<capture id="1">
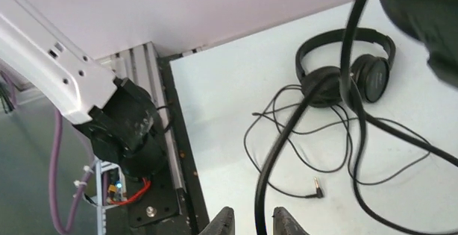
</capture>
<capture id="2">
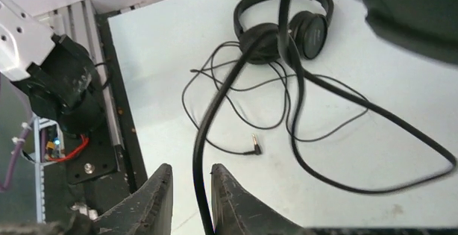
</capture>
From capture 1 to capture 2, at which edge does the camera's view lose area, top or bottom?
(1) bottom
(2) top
(2) top
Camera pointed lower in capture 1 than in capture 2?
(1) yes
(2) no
(2) no
